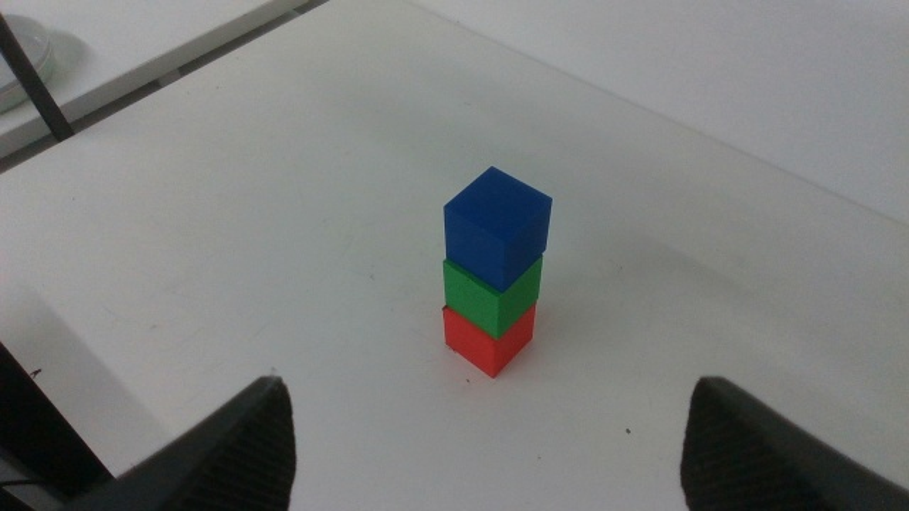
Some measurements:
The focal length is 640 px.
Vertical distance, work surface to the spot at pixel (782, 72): 3.7 inches.
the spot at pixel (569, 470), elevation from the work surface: 0.0 inches.
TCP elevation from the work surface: 13.0 inches.
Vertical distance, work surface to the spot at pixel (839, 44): 5.4 inches.
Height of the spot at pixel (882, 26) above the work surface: 6.4 inches.
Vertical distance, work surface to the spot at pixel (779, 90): 3.0 inches.
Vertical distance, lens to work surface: 17.5 inches.
